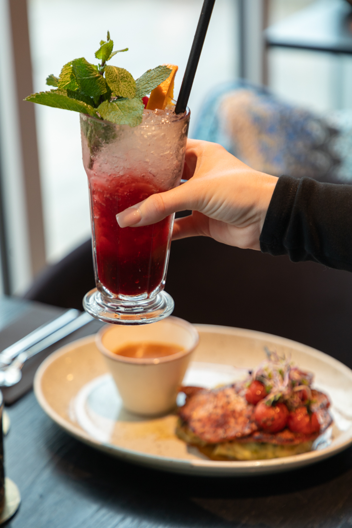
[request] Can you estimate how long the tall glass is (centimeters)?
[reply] Around 15.2 cm, longest side.
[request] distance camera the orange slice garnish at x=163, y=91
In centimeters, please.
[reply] Looks like 60.2 cm.
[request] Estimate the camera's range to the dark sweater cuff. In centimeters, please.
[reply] Depth: 64.7 cm.
